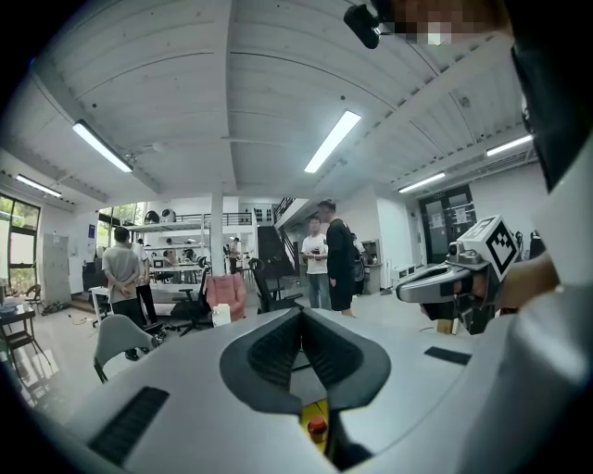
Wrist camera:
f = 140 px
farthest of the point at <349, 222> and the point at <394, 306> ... the point at <349, 222>
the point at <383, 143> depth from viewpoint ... 192 centimetres
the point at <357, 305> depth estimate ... 267 centimetres
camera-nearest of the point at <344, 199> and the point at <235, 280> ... the point at <235, 280>
